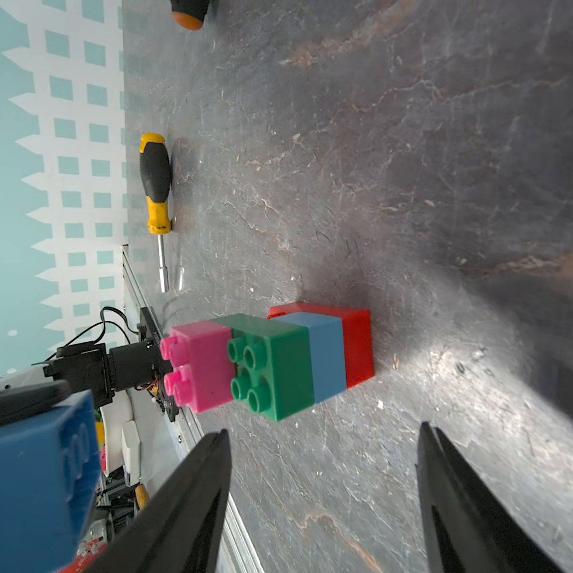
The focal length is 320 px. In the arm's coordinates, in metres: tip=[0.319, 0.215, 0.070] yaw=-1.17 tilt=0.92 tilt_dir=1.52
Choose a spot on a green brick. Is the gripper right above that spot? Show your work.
Green brick: at (268, 344)
Where the gripper would land: (431, 396)
Offset right in the image ~ -0.035 m
Offset up in the image ~ 0.023 m
Image right, in the arm's axes = (cos(yaw), sin(yaw)) = (cos(-1.17), sin(-1.17)) = (0.390, -0.921)
Image up, in the arm's axes = (-sin(yaw), cos(yaw)) = (0.921, 0.390)
Move = offset right * image right + offset up * image up = -0.035 * (0.390, -0.921) + 0.023 * (0.921, 0.390) = (0.008, 0.041) m
Target = tip + move = (0.319, 0.215) + (0.008, 0.041) = (0.327, 0.256) m
Distance to move = sqrt(0.008**2 + 0.041**2) = 0.042 m
Lined up (within 0.02 m)? 0.042 >= 0.02, so no
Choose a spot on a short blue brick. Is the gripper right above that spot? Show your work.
Short blue brick: at (325, 327)
Where the gripper would land: (431, 396)
Offset right in the image ~ -0.033 m
Offset up in the image ~ 0.026 m
Image right, in the arm's axes = (cos(yaw), sin(yaw)) = (cos(-1.17), sin(-1.17)) = (0.390, -0.921)
Image up, in the arm's axes = (-sin(yaw), cos(yaw)) = (0.921, 0.390)
Move = offset right * image right + offset up * image up = -0.033 * (0.390, -0.921) + 0.026 * (0.921, 0.390) = (0.011, 0.041) m
Target = tip + move = (0.319, 0.215) + (0.011, 0.041) = (0.330, 0.256) m
Distance to move = sqrt(0.011**2 + 0.041**2) = 0.042 m
Lined up (within 0.02 m)? 0.042 >= 0.02, so no
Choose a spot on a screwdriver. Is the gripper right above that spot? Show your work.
Screwdriver: at (153, 152)
Where the gripper would land: (431, 396)
Offset right in the image ~ -0.334 m
Offset up in the image ~ 0.150 m
Image right, in the arm's axes = (cos(yaw), sin(yaw)) = (cos(-1.17), sin(-1.17)) = (0.390, -0.921)
Image up, in the arm's axes = (-sin(yaw), cos(yaw)) = (0.921, 0.390)
Move = offset right * image right + offset up * image up = -0.334 * (0.390, -0.921) + 0.150 * (0.921, 0.390) = (0.008, 0.366) m
Target = tip + move = (0.319, 0.215) + (0.008, 0.366) = (0.327, 0.581) m
Distance to move = sqrt(0.008**2 + 0.366**2) = 0.366 m
Lined up (within 0.02 m)? 0.366 >= 0.02, so no
